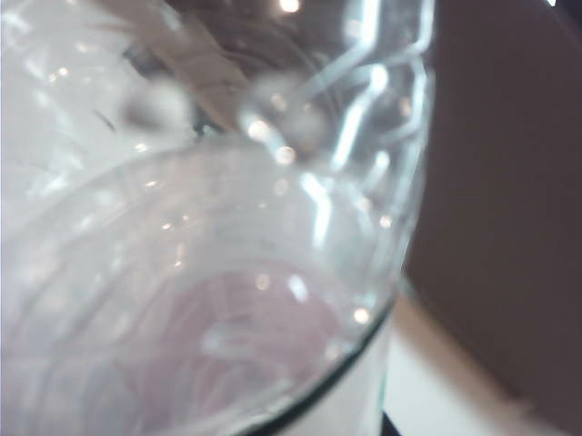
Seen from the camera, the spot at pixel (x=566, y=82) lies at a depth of 40 cm.
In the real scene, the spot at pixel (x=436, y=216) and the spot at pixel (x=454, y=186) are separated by 4 cm, point to point.
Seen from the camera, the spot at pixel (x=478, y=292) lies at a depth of 53 cm.
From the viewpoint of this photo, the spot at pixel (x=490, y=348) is 57 cm away.
